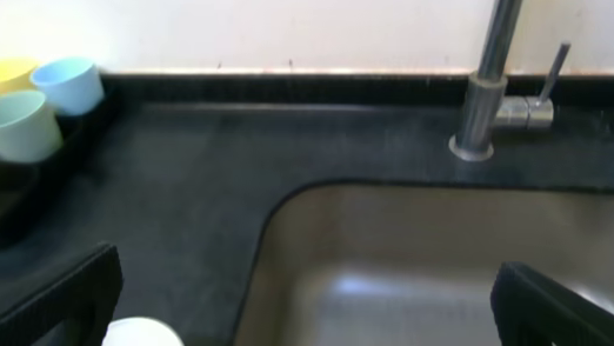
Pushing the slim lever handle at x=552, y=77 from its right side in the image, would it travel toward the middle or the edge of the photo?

the middle

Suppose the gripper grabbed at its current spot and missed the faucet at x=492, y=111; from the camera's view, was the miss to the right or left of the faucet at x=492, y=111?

left

